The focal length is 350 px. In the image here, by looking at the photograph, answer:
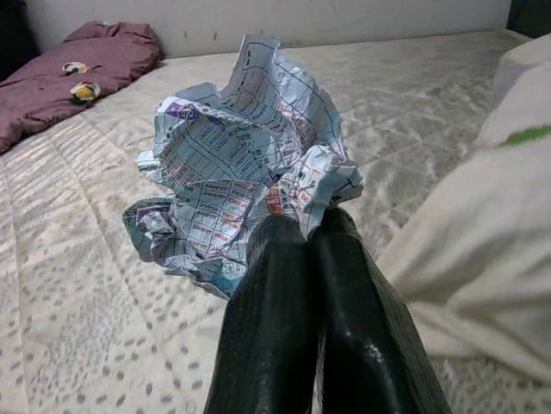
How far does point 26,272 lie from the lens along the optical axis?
1.292 ft

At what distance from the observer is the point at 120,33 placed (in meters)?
1.311

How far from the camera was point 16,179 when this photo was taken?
61.1cm

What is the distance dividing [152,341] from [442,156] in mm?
444

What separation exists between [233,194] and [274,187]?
1.6 cm

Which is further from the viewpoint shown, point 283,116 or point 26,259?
point 26,259

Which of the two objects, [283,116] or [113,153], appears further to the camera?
[113,153]

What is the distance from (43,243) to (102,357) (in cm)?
22.0

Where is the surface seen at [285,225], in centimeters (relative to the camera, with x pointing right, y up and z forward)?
(0.3, -0.5, 8.9)

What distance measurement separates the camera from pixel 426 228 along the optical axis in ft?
0.871

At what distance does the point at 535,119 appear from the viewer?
28.8 centimetres

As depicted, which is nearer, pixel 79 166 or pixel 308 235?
pixel 308 235

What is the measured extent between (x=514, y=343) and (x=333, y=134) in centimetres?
22.7

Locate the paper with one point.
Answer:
[240,189]

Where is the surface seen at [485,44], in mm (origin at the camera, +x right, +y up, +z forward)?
(593, 448, 987)

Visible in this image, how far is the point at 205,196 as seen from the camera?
12.2cm

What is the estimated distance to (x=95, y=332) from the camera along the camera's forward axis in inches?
12.28

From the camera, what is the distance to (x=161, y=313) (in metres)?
0.321
